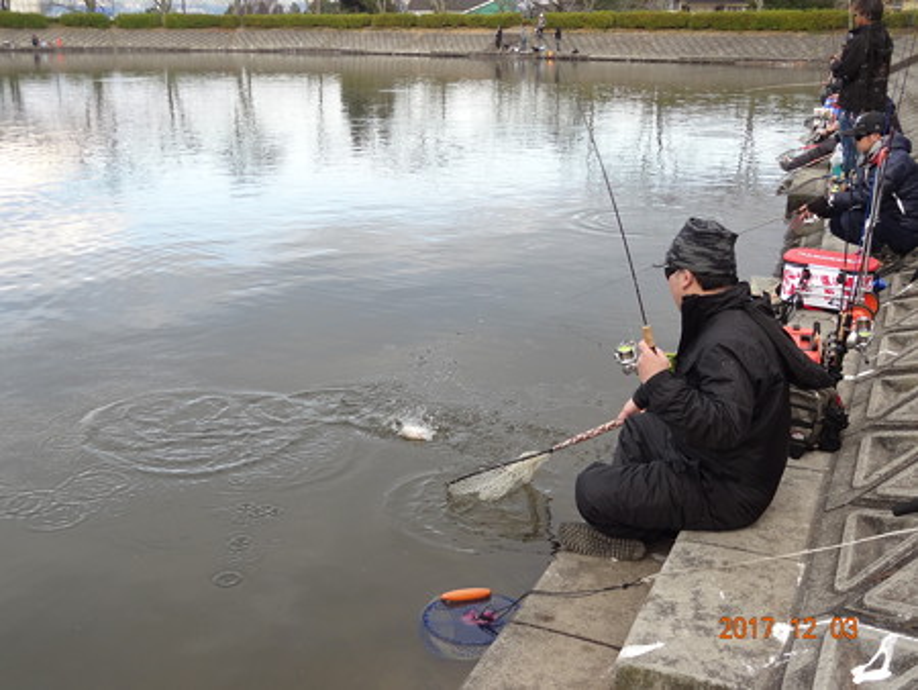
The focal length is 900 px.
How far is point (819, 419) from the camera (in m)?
4.391
